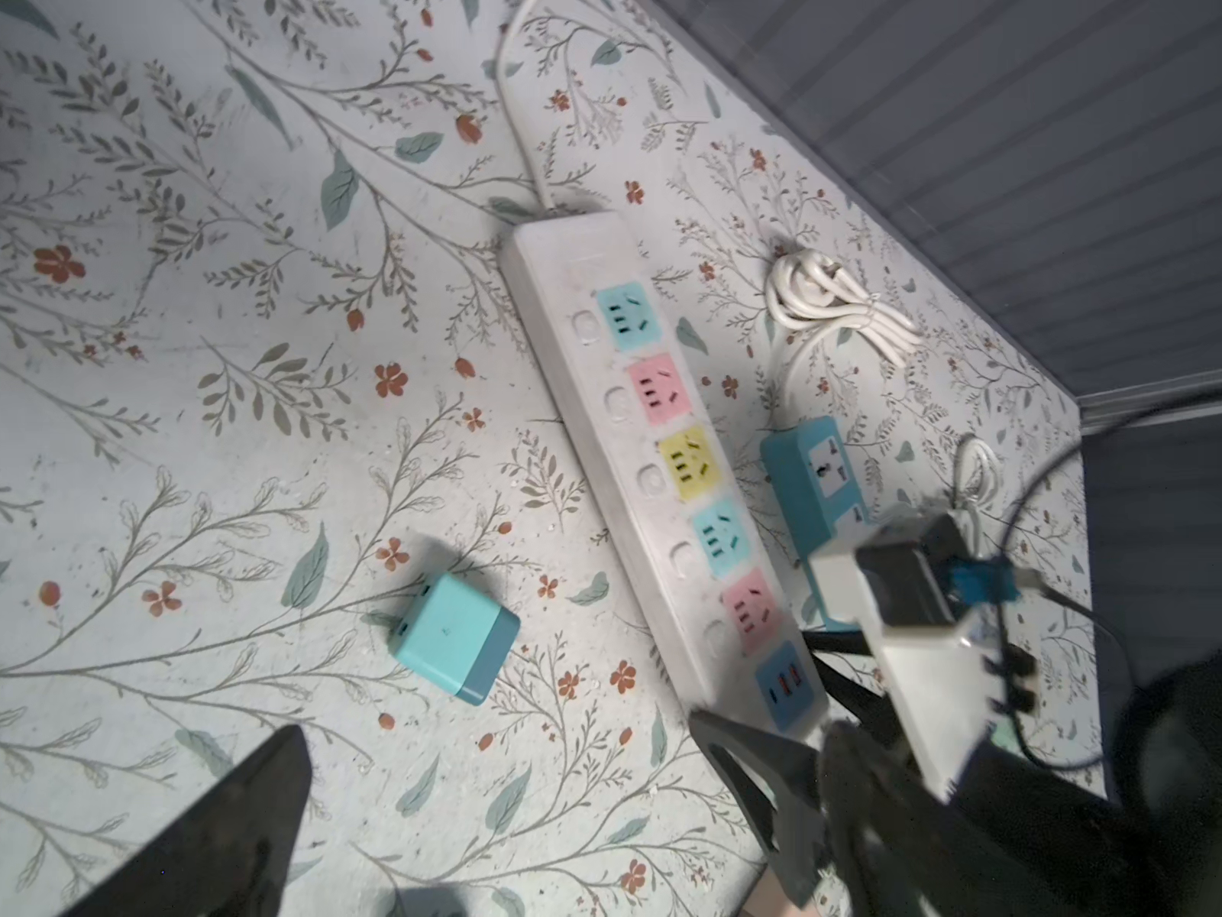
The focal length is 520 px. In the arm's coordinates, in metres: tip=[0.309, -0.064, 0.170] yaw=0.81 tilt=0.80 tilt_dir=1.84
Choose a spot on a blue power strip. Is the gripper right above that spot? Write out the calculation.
Blue power strip: at (804, 456)
Where the gripper would land: (400, 652)
Offset right in the picture ~ 0.261 m
Offset up in the picture ~ 0.102 m
Picture right, in the arm's axes = (cos(yaw), sin(yaw)) = (cos(0.81), sin(0.81)) = (0.689, 0.724)
Picture up, in the arm's axes = (-sin(yaw), cos(yaw)) = (-0.724, 0.689)
Move = offset right * picture right + offset up * picture up = 0.261 * (0.689, 0.724) + 0.102 * (-0.724, 0.689) = (0.106, 0.259) m
Target = tip + move = (0.309, -0.064) + (0.106, 0.259) = (0.415, 0.195) m
Distance to move = sqrt(0.106**2 + 0.259**2) = 0.280 m
Lined up (within 0.02 m)? 0.280 >= 0.02, so no
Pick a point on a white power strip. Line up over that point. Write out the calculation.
White power strip: at (708, 590)
Where the gripper would land: (400, 652)
Offset right in the picture ~ 0.153 m
Offset up in the picture ~ 0.021 m
Picture right, in the arm's axes = (cos(yaw), sin(yaw)) = (cos(0.81), sin(0.81)) = (0.689, 0.724)
Picture up, in the arm's axes = (-sin(yaw), cos(yaw)) = (-0.724, 0.689)
Move = offset right * picture right + offset up * picture up = 0.153 * (0.689, 0.724) + 0.021 * (-0.724, 0.689) = (0.090, 0.125) m
Target = tip + move = (0.309, -0.064) + (0.090, 0.125) = (0.399, 0.061) m
Distance to move = sqrt(0.090**2 + 0.125**2) = 0.154 m
Lined up before the move (within 0.02 m)? 0.154 >= 0.02, so no
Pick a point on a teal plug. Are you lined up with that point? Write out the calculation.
Teal plug: at (453, 638)
Where the gripper would land: (400, 652)
Offset right in the picture ~ 0.022 m
Offset up in the picture ~ 0.004 m
Picture right, in the arm's axes = (cos(yaw), sin(yaw)) = (cos(0.81), sin(0.81)) = (0.689, 0.724)
Picture up, in the arm's axes = (-sin(yaw), cos(yaw)) = (-0.724, 0.689)
Move = offset right * picture right + offset up * picture up = 0.022 * (0.689, 0.724) + 0.004 * (-0.724, 0.689) = (0.012, 0.019) m
Target = tip + move = (0.309, -0.064) + (0.012, 0.019) = (0.321, -0.045) m
Distance to move = sqrt(0.012**2 + 0.019**2) = 0.022 m
Lined up (within 0.02 m)? 0.022 >= 0.02, so no
